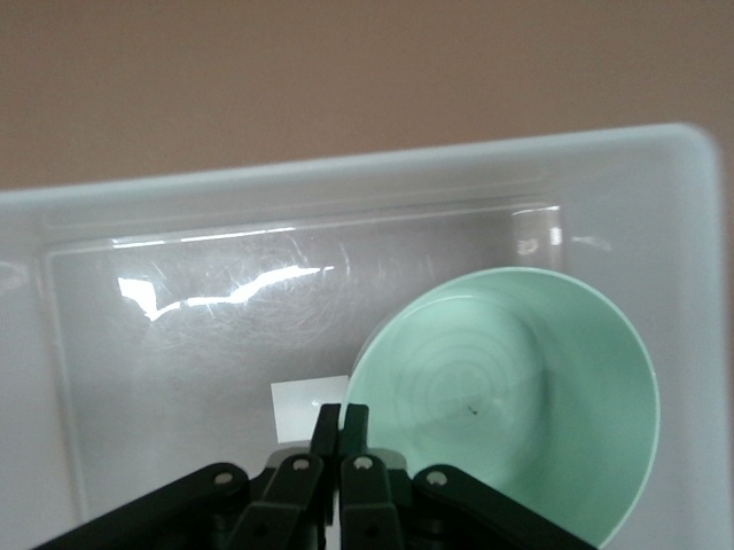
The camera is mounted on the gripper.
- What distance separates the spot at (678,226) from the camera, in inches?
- 7in
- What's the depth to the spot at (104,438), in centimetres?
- 25cm
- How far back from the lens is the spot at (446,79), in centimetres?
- 25cm
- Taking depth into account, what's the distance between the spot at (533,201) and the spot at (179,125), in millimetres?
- 203mm
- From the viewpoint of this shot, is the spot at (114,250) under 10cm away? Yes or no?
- no
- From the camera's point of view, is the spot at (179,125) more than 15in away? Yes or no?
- no
